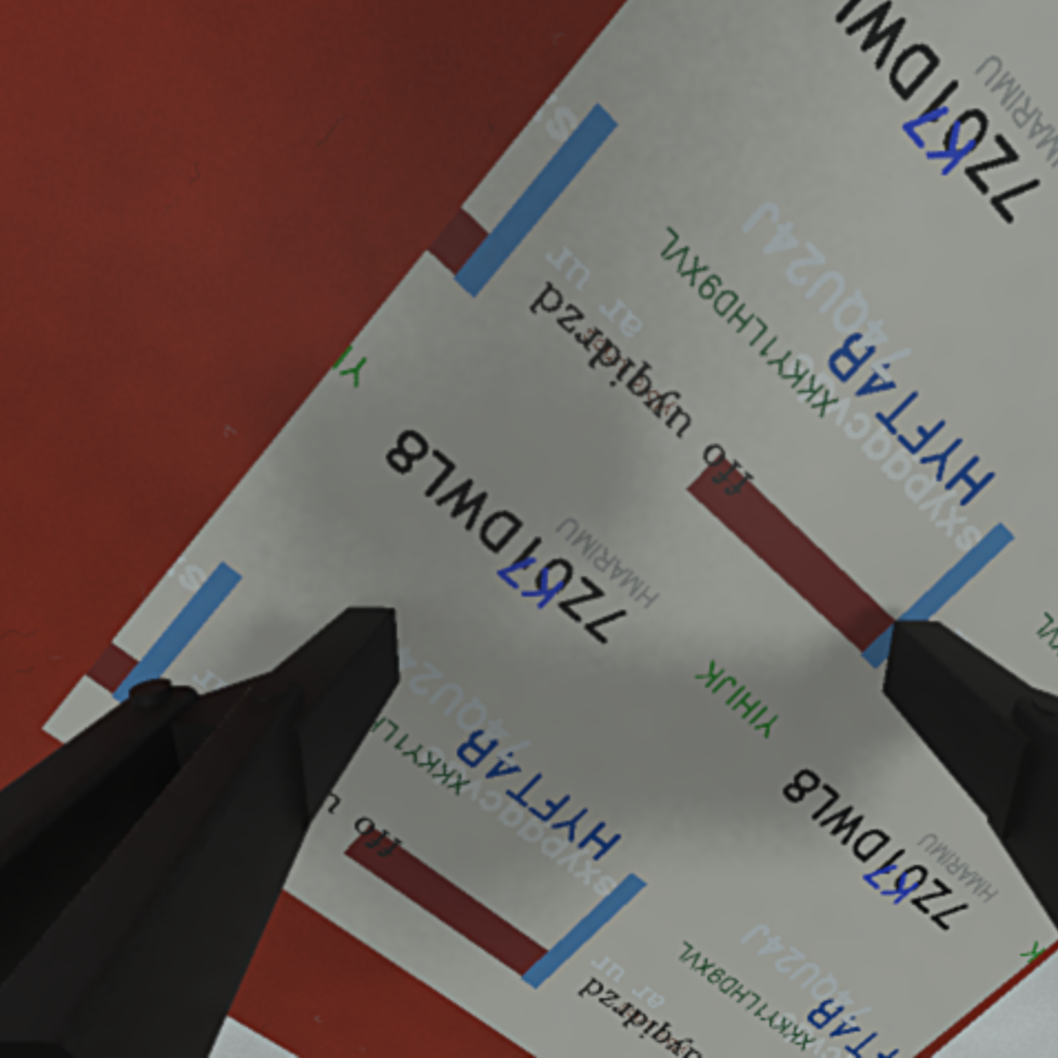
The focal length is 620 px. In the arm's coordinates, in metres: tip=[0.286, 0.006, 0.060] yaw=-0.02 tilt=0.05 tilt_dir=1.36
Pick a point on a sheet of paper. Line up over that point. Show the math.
Sheet of paper: pixel (777, 466)
Spot straight below the gripper: (641, 631)
Offset right in the picture ~ 0.025 m
Offset up in the picture ~ 0.036 m
Picture right, in the arm's axes = (cos(yaw), sin(yaw)) = (cos(-0.02), sin(-0.02)) = (1.000, -0.020)
Picture up, in the arm's axes = (-sin(yaw), cos(yaw)) = (0.020, 1.000)
Move = offset right * picture right + offset up * picture up = 0.025 * (1.000, -0.020) + 0.036 * (0.020, 1.000) = (0.026, 0.035) m
Target = tip + move = (0.286, 0.006) + (0.026, 0.035) = (0.312, 0.041) m
Length of the move = sqrt(0.026**2 + 0.035**2) = 0.044 m
Lined up before moving (within 0.02 m)? 0.044 >= 0.02, so no
